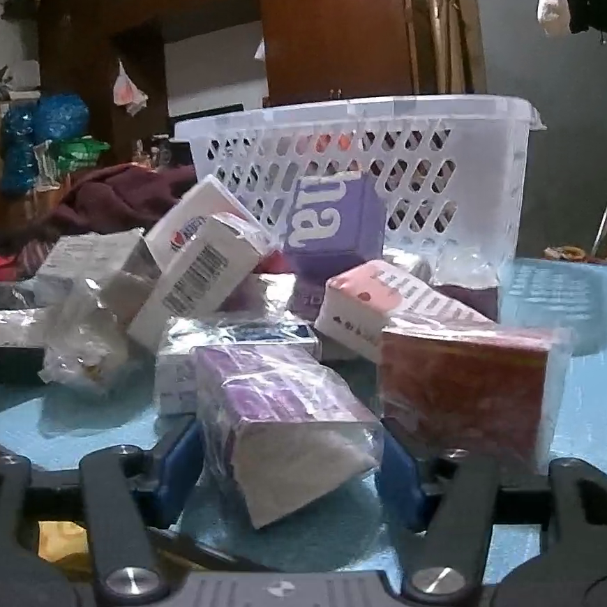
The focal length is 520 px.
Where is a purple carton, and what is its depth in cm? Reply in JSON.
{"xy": [335, 218], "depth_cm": 24.5}
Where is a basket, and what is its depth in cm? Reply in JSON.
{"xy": [448, 161], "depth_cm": 30.7}
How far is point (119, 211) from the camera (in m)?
1.11
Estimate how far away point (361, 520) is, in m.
0.13
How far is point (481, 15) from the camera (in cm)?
226.5
